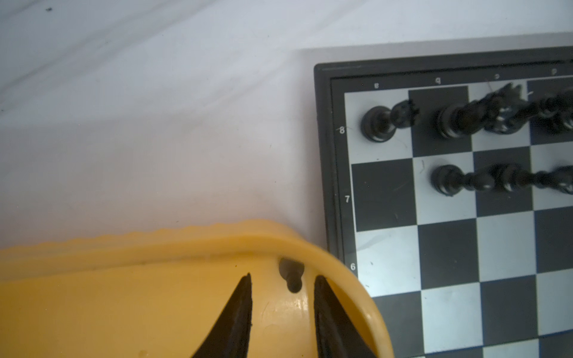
Depth reading at pixel (59, 241)?
A. 8 inches
B. 5 inches
B. 5 inches
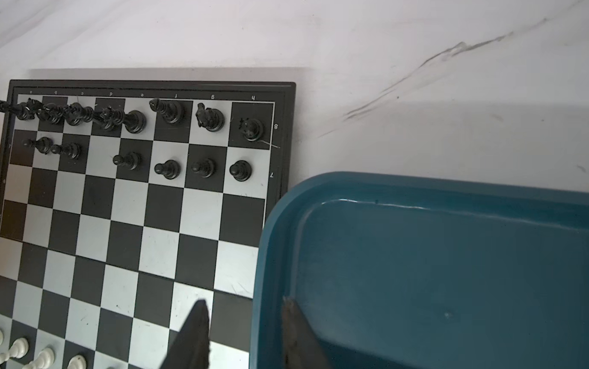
Depth reading at the dark blue tray at (465, 264)?
A. 9 inches
B. 20 inches
C. 95 inches
D. 43 inches
A. 9 inches
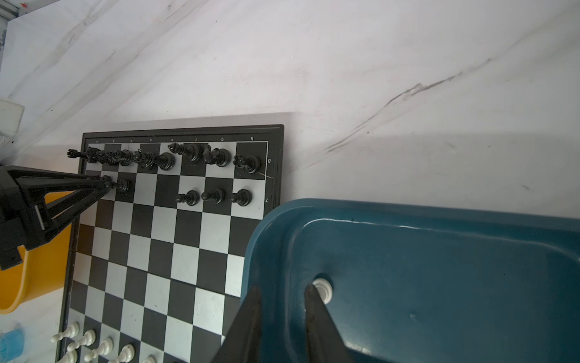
Depth reading at the dark blue oblong plastic tray at (446, 274)?
A. 7 inches
B. 14 inches
C. 30 inches
A. 7 inches
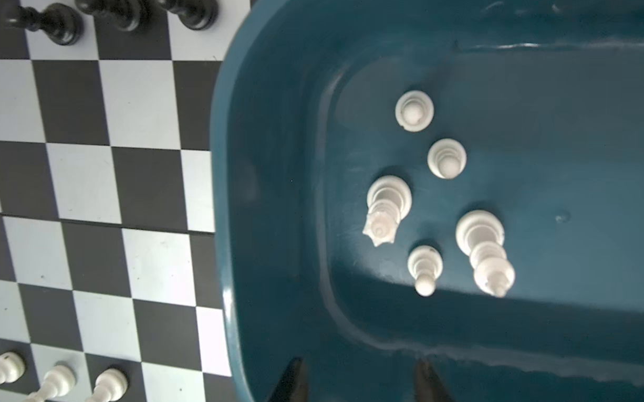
Depth reading at the dark blue tray at (274, 152)?
A. 5 inches
B. 22 inches
C. 11 inches
D. 3 inches
A. 5 inches
